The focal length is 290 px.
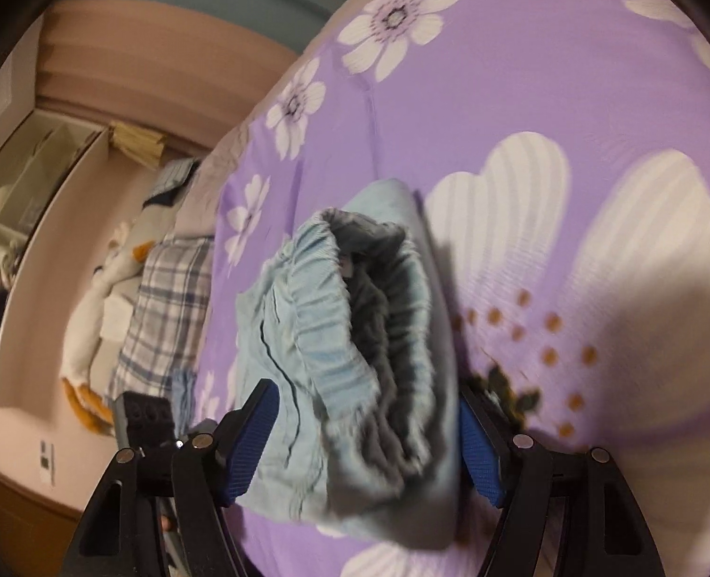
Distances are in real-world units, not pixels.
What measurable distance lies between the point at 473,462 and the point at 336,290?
78 mm

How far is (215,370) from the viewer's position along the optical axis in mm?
482

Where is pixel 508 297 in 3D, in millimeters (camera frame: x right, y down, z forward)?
(54, 3, 93)

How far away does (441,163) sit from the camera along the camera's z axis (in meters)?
0.149

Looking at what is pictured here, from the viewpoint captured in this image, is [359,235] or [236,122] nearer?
[359,235]

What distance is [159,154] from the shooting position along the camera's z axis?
128.3 centimetres

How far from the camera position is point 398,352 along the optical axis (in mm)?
115

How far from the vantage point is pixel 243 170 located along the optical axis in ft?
2.298

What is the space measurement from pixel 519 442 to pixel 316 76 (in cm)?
55.5

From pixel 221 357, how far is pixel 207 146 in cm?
151.2

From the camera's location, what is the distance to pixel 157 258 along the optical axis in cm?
92.1

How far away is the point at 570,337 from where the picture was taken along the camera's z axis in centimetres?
6.9

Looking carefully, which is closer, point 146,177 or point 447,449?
point 447,449

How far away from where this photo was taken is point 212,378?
1.605 ft

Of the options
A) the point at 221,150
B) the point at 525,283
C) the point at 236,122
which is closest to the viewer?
the point at 525,283

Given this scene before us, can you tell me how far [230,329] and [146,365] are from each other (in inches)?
23.42

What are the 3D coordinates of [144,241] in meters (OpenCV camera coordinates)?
(-0.960, -0.230, 1.063)
